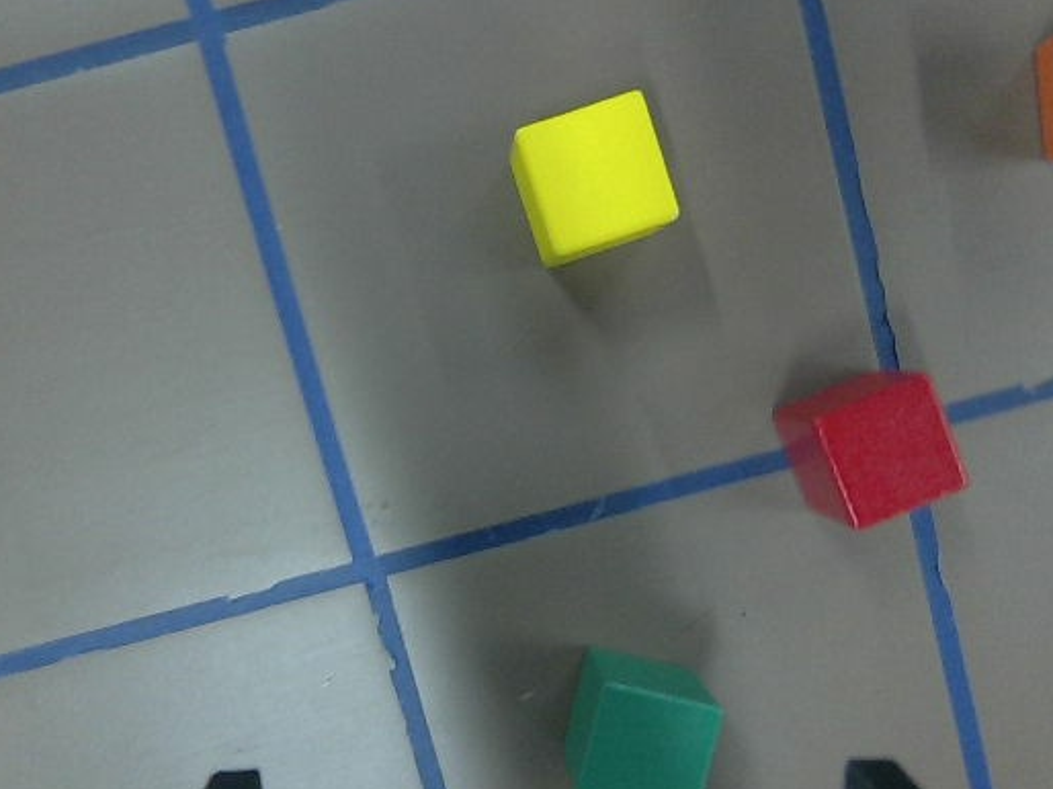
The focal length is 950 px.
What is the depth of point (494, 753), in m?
0.421
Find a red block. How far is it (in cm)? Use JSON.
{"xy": [869, 441], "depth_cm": 36.3}
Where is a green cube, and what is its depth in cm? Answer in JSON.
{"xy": [646, 722], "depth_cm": 36.8}
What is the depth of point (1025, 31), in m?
0.396
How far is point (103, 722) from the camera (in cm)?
41.6
